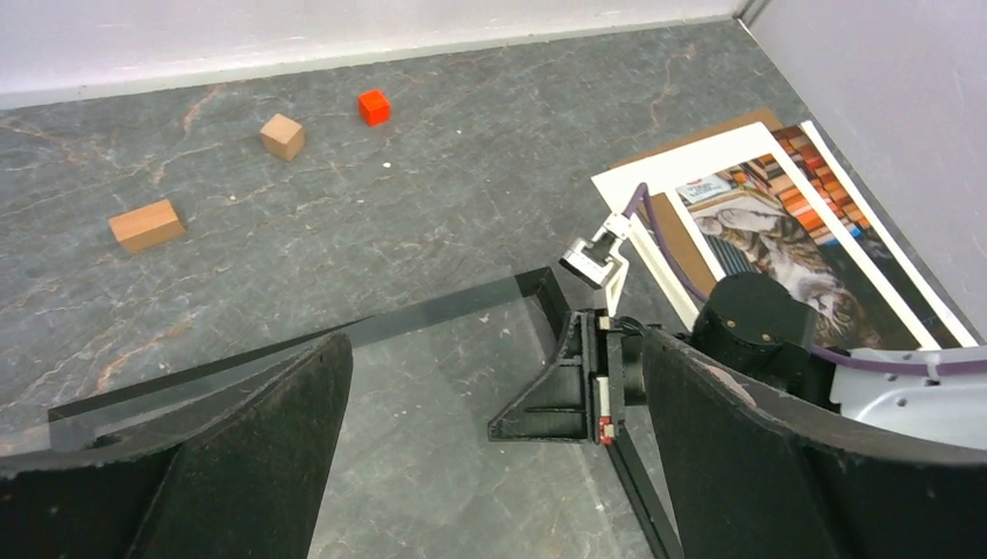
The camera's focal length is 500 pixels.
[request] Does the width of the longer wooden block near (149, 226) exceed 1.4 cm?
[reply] yes
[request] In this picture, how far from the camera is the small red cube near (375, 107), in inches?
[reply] 21.7 in
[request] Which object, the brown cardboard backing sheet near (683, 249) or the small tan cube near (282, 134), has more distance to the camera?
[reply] the brown cardboard backing sheet
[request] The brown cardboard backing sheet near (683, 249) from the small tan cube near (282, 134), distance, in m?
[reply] 0.454 m
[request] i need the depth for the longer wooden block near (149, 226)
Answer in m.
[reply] 0.440 m
